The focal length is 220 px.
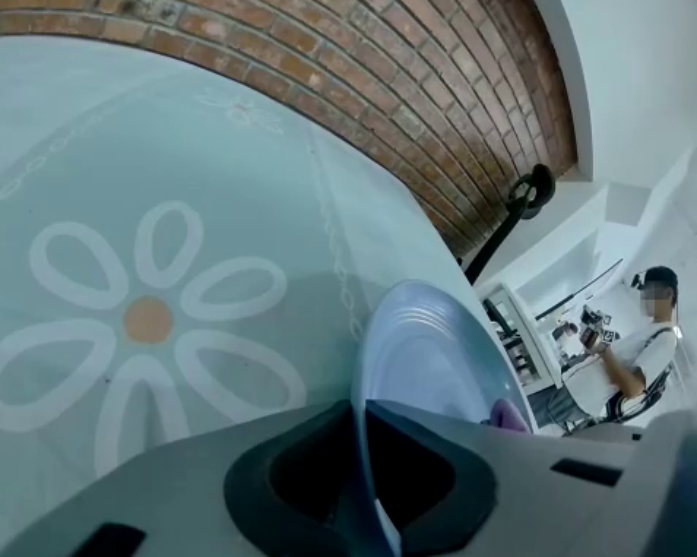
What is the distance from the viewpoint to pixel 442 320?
19.6 centimetres

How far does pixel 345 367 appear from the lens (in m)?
0.131

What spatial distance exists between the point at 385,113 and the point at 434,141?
0.187 m

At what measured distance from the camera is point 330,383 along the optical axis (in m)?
0.118

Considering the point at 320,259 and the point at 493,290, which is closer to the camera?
the point at 320,259

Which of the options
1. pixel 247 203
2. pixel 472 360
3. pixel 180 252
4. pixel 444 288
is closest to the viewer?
pixel 180 252

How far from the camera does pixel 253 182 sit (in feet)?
0.614

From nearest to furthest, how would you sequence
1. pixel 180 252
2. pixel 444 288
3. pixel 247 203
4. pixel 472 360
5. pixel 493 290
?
pixel 180 252 < pixel 247 203 < pixel 472 360 < pixel 444 288 < pixel 493 290

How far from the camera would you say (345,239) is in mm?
224

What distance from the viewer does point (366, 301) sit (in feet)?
0.602

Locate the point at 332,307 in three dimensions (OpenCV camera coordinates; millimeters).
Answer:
(-12, 21, 156)

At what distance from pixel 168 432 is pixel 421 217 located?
570 mm

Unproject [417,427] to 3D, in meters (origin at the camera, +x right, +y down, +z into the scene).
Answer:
(0.026, 0.057, 0.072)

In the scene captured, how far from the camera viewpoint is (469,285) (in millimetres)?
441

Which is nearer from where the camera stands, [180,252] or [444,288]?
[180,252]

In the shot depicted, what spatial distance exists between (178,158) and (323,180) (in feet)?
0.582

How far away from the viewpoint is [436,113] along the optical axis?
20.39 inches

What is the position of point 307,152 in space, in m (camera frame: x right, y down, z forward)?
(-0.063, -0.194, 0.313)

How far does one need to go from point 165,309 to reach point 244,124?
28.1 centimetres

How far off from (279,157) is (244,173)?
0.082 metres

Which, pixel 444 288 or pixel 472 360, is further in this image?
pixel 444 288

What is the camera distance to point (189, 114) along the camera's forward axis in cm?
18.8

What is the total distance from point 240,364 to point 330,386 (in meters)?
0.052
